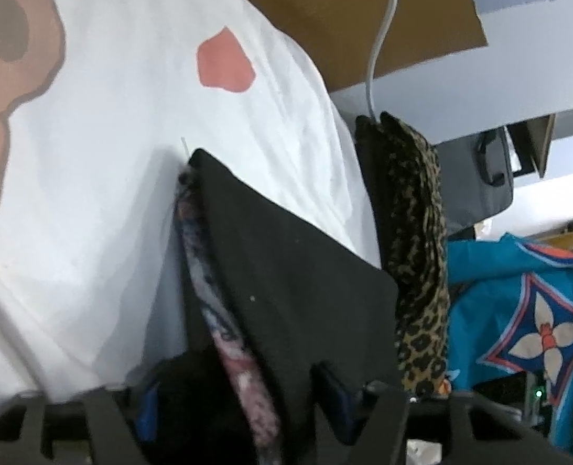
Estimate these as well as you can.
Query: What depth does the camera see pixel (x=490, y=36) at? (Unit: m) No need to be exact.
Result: 0.39 m
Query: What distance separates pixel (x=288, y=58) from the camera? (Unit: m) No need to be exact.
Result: 0.34 m
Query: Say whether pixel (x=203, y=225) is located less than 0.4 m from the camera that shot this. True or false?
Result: true
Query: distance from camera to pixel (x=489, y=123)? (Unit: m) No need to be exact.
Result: 0.54 m
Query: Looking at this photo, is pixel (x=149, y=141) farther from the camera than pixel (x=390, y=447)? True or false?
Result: true
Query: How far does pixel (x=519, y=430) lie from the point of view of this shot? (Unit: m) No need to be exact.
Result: 0.07 m
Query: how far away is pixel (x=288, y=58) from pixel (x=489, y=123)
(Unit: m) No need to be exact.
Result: 0.38 m
